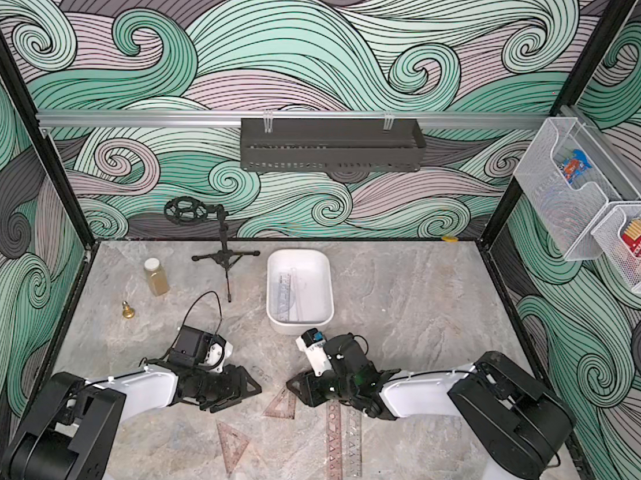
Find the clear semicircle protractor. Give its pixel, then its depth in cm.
(285, 294), 110.7 cm
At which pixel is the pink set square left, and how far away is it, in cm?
(234, 445), 85.6 cm
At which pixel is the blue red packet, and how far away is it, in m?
(574, 167), 0.853 m
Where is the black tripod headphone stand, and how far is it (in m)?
(188, 211), 0.970 m
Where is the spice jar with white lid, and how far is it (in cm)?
(159, 285), 108.7 cm
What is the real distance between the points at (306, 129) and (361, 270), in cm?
42.0
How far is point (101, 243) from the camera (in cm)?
123.3
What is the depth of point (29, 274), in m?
0.98
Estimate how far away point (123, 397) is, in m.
0.50
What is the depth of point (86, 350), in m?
1.01
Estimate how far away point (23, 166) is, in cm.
96.3
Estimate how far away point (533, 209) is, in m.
0.90
